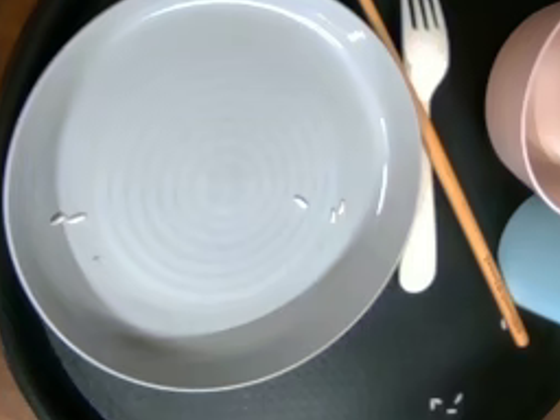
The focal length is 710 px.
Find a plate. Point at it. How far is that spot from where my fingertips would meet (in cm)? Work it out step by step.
Where the fingertips would meet: pixel (314, 414), depth ≈ 9.5 cm
Plate: pixel (213, 158), depth ≈ 32.1 cm
Ahead = object depth - fingertip depth = 32.1 - 9.5 = 22.6 cm
Right of the fingertips ≈ -4.8 cm
Down from the fingertips ≈ -3.6 cm
Straight-line distance = √(ahead² + right² + down²) = √(22.6² + (-4.8)² + (-3.6)²) = 23.4 cm
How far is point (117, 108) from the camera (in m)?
0.298
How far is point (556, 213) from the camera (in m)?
0.387
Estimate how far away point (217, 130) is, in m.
0.319
